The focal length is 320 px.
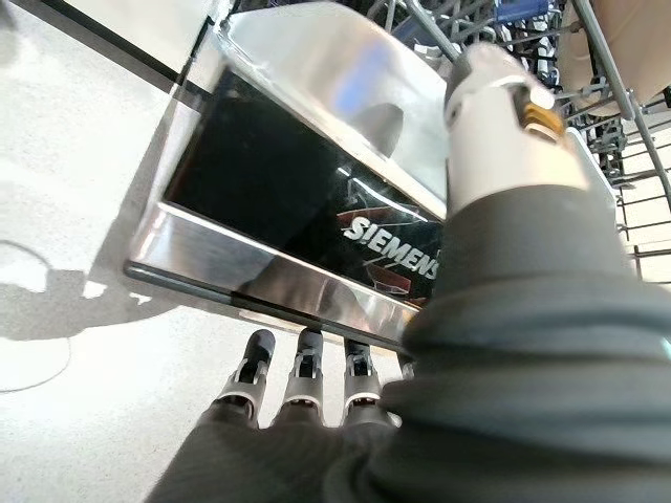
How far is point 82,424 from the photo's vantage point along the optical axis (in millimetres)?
411

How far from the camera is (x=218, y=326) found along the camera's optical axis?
53.1 cm

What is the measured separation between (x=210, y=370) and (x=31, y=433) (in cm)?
21.6

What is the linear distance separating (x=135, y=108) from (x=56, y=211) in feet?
0.62

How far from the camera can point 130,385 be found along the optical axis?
1.470 feet

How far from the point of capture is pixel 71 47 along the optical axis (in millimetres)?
442

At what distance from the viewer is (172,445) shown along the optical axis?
47.6 centimetres

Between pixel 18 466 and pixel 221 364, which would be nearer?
pixel 18 466

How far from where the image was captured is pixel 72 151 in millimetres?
436

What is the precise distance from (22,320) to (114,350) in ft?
0.35

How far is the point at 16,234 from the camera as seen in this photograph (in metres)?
0.39

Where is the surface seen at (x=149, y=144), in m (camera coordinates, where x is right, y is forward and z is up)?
(-0.284, 0.495, 0.173)

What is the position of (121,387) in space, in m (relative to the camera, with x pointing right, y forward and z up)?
(-0.292, 0.441, -0.181)

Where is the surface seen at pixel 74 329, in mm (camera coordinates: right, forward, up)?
(-335, 415, -96)

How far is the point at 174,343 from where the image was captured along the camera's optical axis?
1.602ft

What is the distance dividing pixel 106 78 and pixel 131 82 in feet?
0.10

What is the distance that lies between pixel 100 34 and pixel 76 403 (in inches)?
20.12

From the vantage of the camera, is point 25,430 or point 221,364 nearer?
point 25,430

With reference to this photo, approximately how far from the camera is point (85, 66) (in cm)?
45.1

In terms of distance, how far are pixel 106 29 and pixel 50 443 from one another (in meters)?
0.56
